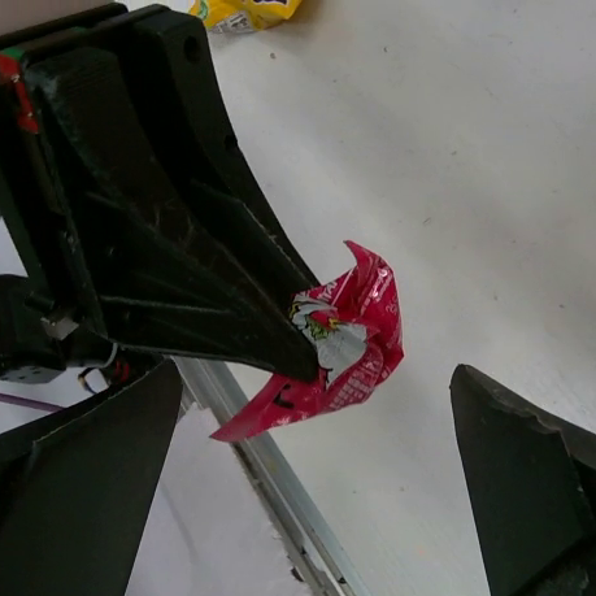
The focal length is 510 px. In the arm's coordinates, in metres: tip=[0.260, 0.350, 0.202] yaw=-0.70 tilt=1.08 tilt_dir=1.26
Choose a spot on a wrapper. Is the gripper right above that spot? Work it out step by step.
Wrapper: pixel (349, 338)
Where the gripper would land: (368, 373)
Offset right in the image ≈ -0.003 m
Offset up in the image ≈ 0.012 m
Image right, in the arm's axes = (cos(yaw), sin(yaw)) = (cos(-0.70), sin(-0.70)) = (0.765, -0.644)
Image up, in the arm's axes = (-sin(yaw), cos(yaw)) = (0.644, 0.765)
Move = offset right × image right + offset up × image up = -0.003 × (0.765, -0.644) + 0.012 × (0.644, 0.765) = (0.005, 0.011) m
New position = tip + move = (0.260, 0.350) + (0.005, 0.011) = (0.265, 0.361) m
Length of the move = √(0.005² + 0.011²) = 0.012 m
Lined up (within 0.02 m)? 0.012 < 0.02, so yes
